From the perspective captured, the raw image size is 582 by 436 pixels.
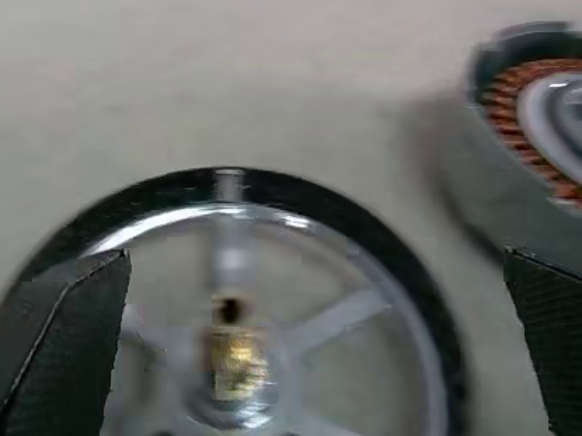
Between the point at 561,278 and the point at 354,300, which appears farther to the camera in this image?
the point at 354,300

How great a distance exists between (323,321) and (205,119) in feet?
0.254

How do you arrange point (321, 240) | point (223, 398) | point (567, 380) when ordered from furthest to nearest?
point (321, 240)
point (223, 398)
point (567, 380)

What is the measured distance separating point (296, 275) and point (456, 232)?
1.93 inches

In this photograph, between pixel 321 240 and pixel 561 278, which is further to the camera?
pixel 321 240

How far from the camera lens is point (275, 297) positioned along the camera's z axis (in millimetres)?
129

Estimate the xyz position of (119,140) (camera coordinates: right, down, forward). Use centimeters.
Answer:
(-5.0, -2.3, 16.0)

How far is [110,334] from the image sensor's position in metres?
0.090

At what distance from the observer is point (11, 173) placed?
0.146 meters

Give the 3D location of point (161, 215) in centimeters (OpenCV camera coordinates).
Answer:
(-3.2, -0.1, 13.6)

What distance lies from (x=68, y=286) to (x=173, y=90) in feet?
0.383

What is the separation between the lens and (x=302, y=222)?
0.143 metres

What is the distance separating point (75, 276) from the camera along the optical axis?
0.078m

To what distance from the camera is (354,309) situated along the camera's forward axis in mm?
130

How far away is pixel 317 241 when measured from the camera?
141 mm

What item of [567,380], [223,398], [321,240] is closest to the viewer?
[567,380]

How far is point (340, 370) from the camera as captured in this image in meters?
0.119

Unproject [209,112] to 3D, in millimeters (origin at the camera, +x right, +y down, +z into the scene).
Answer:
(-26, -33, 173)

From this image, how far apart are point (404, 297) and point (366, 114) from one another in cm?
7.4

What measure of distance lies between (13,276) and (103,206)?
2.6 cm

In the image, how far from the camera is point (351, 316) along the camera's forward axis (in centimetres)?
12.9

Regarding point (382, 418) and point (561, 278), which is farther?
point (382, 418)
